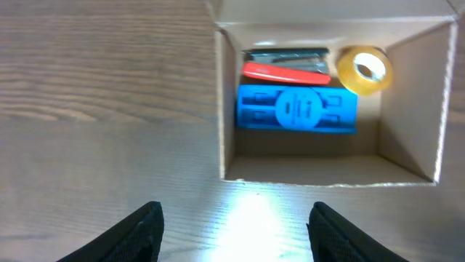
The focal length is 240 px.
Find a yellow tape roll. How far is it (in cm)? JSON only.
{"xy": [362, 55], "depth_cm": 25.8}
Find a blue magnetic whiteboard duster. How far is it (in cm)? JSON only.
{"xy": [310, 109], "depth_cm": 27.3}
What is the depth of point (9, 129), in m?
0.35
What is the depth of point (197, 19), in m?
0.30
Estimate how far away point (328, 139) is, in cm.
30.1
